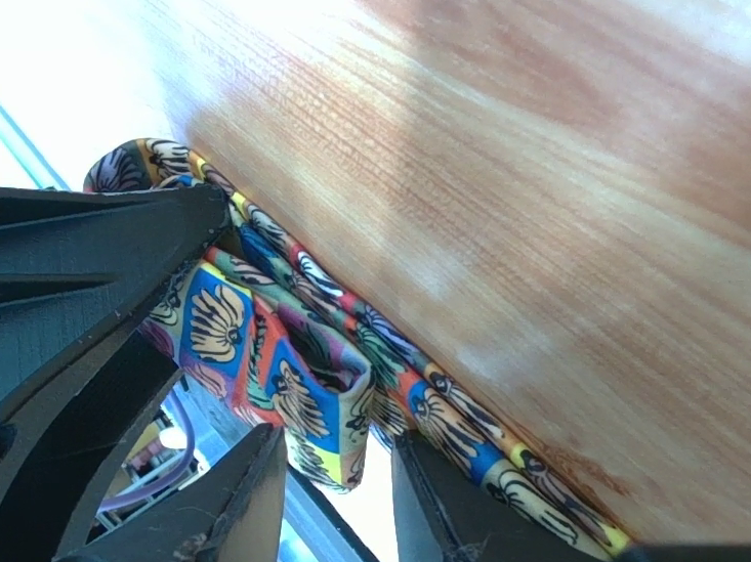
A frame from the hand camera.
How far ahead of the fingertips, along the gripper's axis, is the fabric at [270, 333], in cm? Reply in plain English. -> Along where the gripper points, the separation between its tips and the fabric is 1.5 centimetres.
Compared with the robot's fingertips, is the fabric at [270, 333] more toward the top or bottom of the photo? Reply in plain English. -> The fabric at [270, 333] is closer to the top edge than the robot's fingertips.
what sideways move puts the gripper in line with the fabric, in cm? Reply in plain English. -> The lateral offset of the fabric from the gripper fingertips is 1.4 centimetres to the left.
